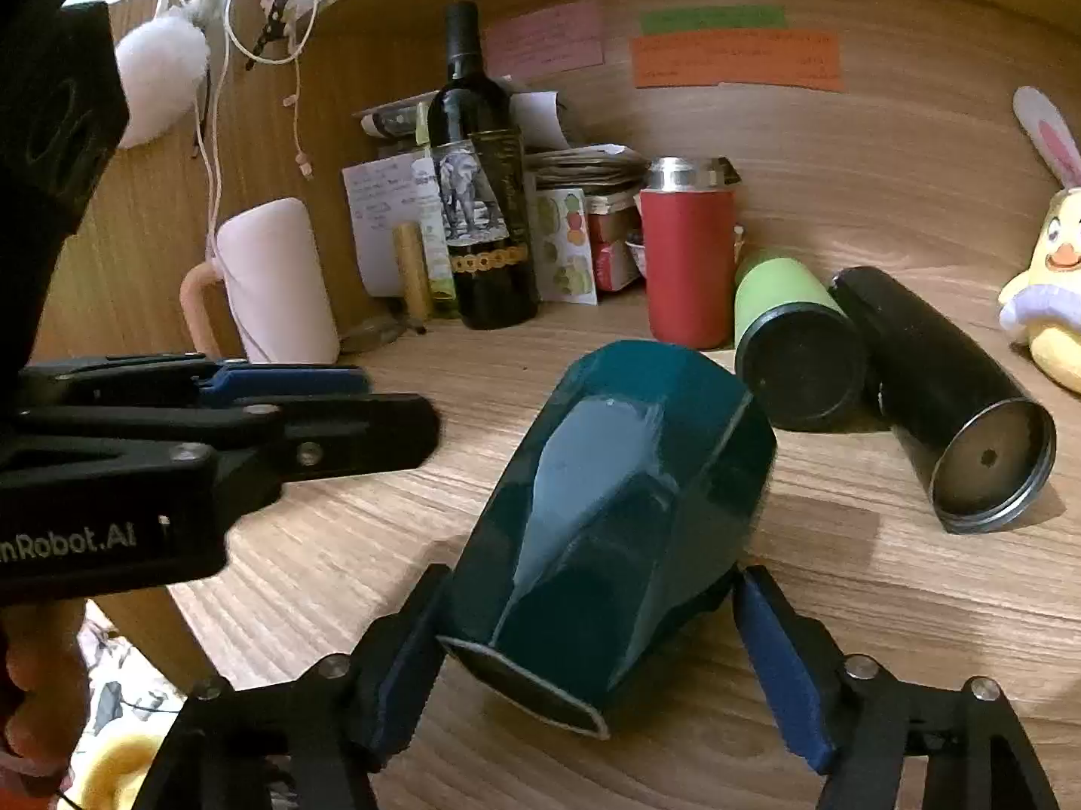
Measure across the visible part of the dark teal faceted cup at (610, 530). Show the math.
Real size: about 5.7 cm
Opposite edges: (506, 467), (720, 596)
Size in pixels = sqrt((720 - 506)^2 + (596 - 467)^2) = 250 px
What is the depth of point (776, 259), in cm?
26.5
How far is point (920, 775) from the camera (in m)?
0.077
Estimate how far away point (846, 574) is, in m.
0.140
